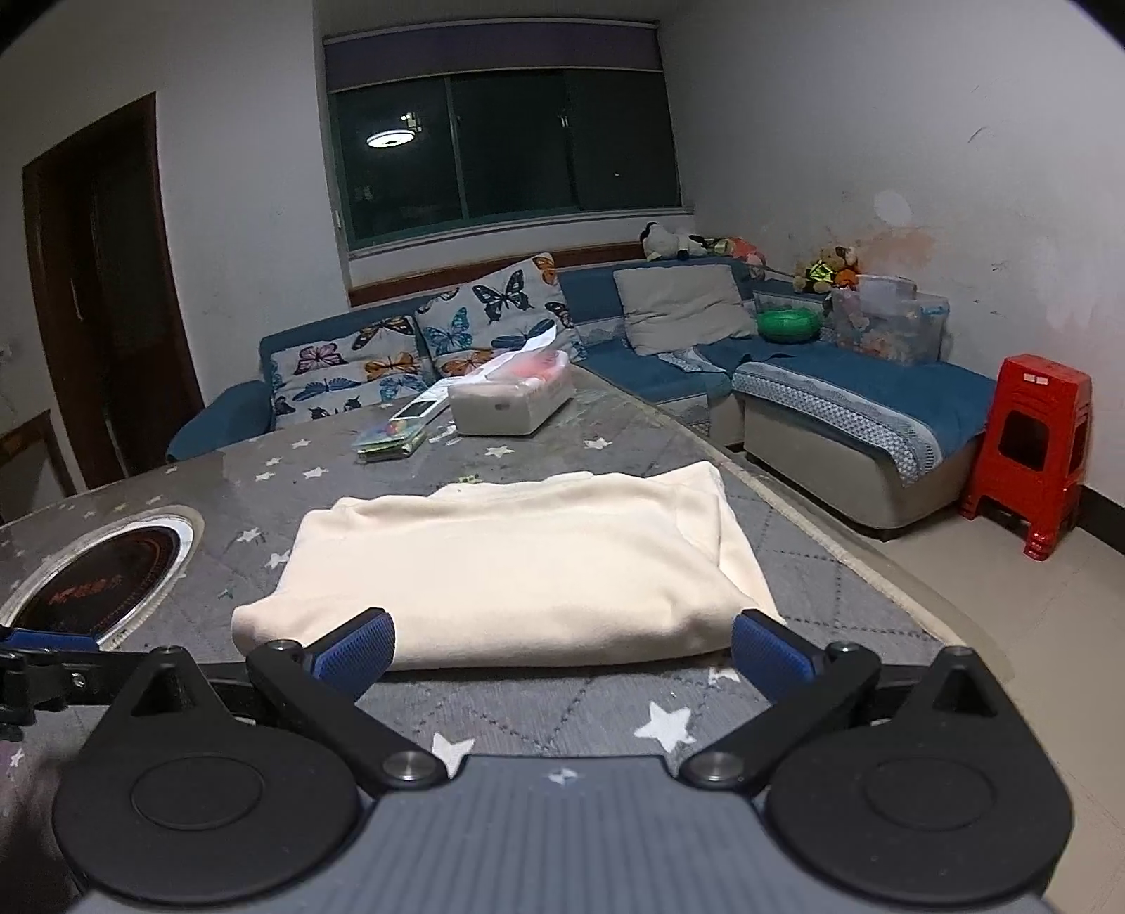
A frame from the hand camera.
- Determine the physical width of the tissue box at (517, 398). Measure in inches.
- roughly 2.7 inches
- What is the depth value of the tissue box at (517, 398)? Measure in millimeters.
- roughly 480 millimeters
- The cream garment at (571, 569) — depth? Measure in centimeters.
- roughly 25.7 centimeters
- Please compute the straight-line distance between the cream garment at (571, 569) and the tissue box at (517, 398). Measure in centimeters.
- roughly 25.9 centimeters
